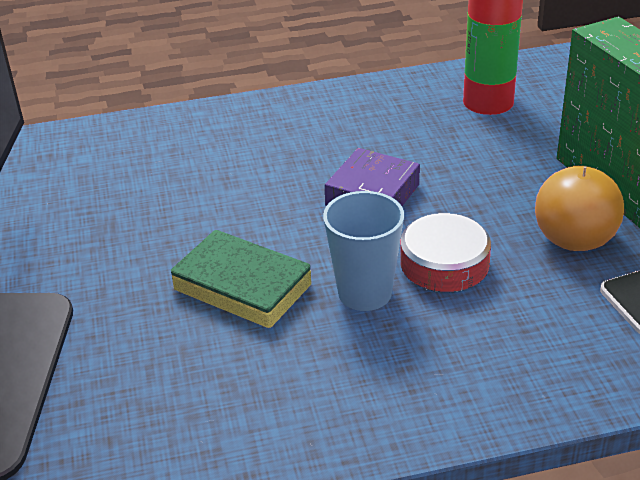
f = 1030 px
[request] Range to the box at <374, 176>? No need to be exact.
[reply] 42 inches.
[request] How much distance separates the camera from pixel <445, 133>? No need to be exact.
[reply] Close to 46 inches.
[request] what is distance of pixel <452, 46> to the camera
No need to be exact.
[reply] About 125 inches from the camera.
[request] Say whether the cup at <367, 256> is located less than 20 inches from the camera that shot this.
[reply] Nope
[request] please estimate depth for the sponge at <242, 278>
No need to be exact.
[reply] About 37 inches.
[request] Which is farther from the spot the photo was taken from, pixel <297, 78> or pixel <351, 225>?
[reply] Pixel <297, 78> is further.
